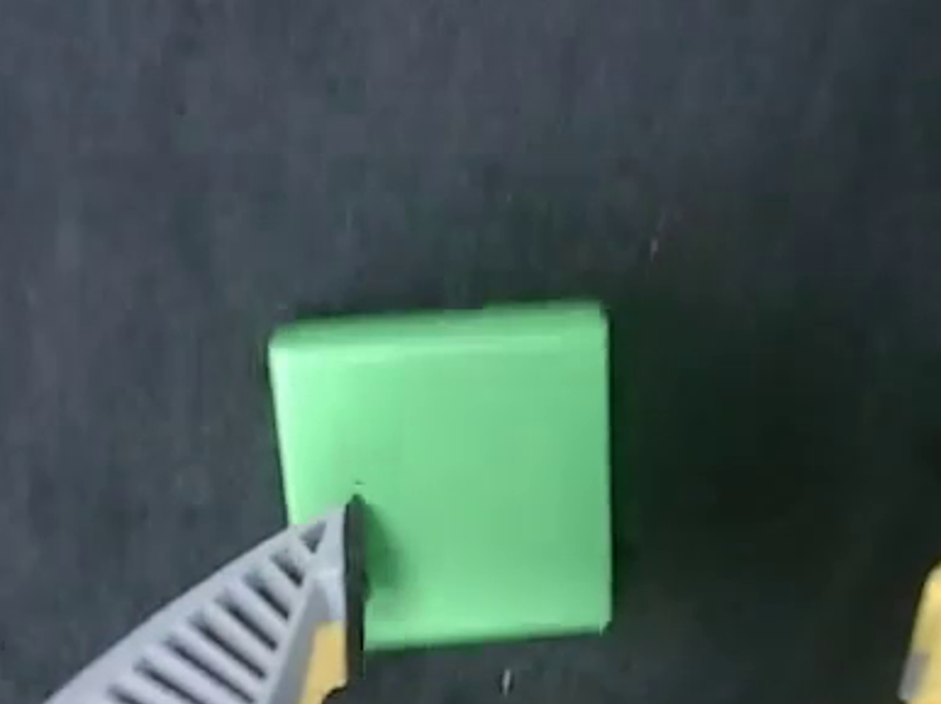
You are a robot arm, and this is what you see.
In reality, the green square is 3.3 centimeters wide.
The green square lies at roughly 10.9 centimeters from the camera.
